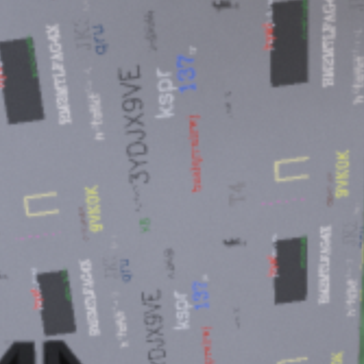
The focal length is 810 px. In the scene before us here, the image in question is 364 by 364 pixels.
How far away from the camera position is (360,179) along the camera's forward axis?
23.4 cm

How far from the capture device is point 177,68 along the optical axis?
209mm

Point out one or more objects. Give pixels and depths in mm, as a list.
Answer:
- box (12, 175): 214 mm

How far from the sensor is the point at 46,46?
200 millimetres

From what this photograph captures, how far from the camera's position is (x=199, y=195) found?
0.745ft

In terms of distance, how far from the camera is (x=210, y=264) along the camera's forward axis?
0.238 metres

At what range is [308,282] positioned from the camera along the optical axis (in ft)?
0.810
